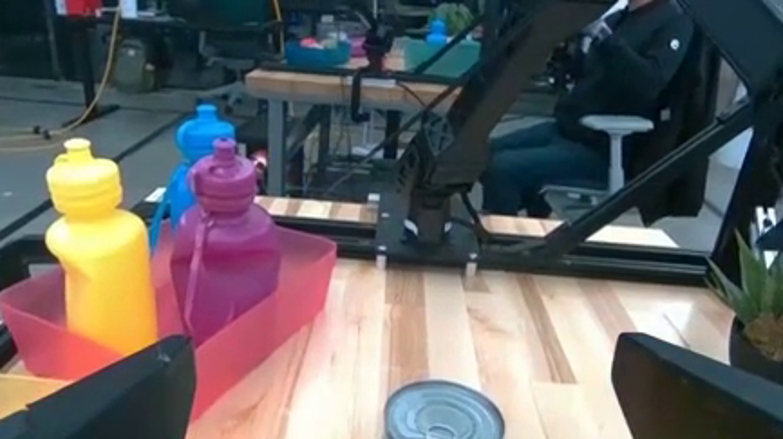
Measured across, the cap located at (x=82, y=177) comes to 4.7 cm.
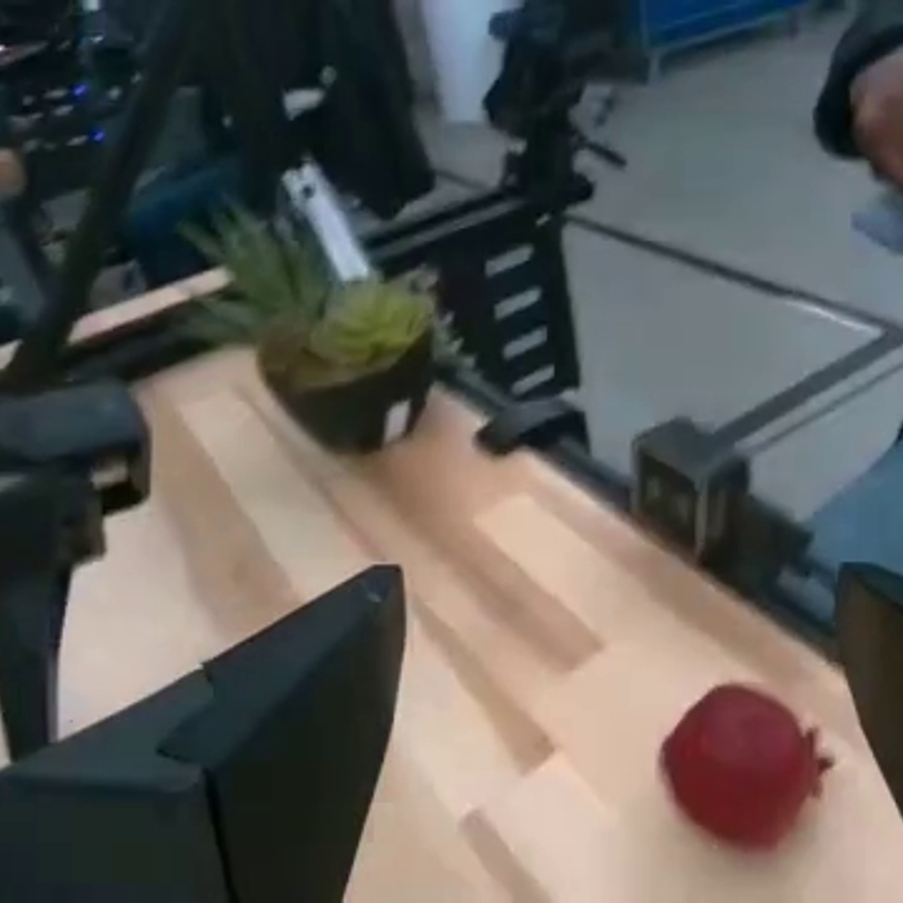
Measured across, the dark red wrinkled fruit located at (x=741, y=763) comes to 4.2 cm.
